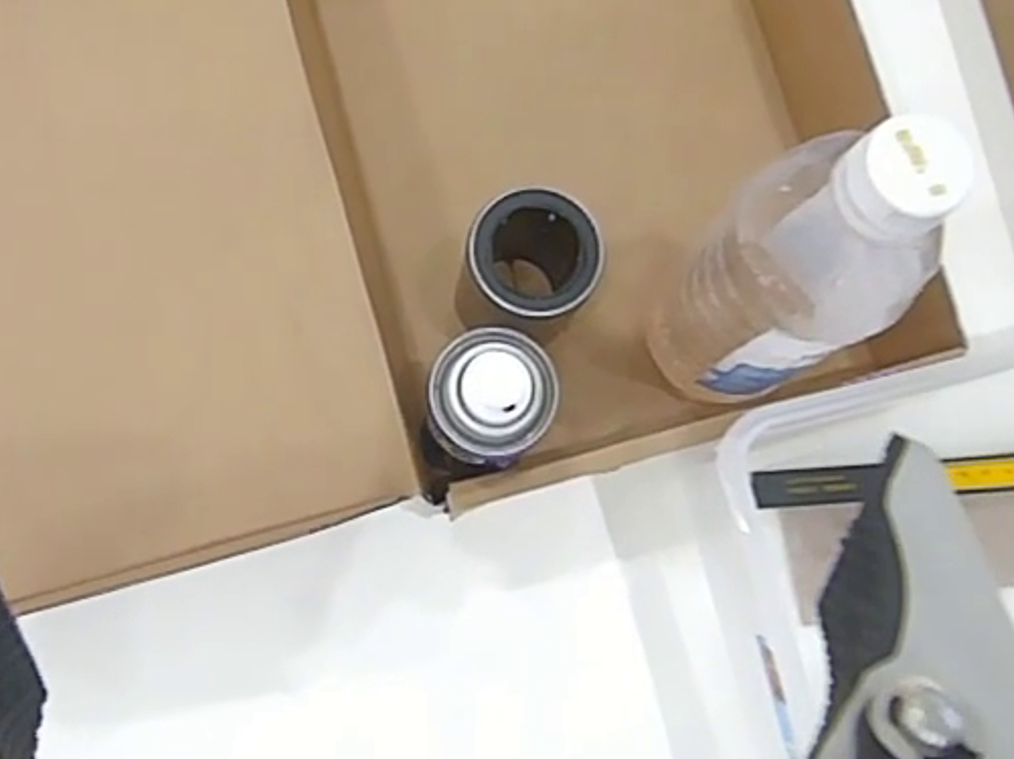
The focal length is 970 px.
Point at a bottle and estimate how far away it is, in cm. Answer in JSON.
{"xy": [832, 241], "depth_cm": 27.4}
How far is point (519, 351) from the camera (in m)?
0.32
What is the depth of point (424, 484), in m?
0.36
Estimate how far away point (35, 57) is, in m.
0.39
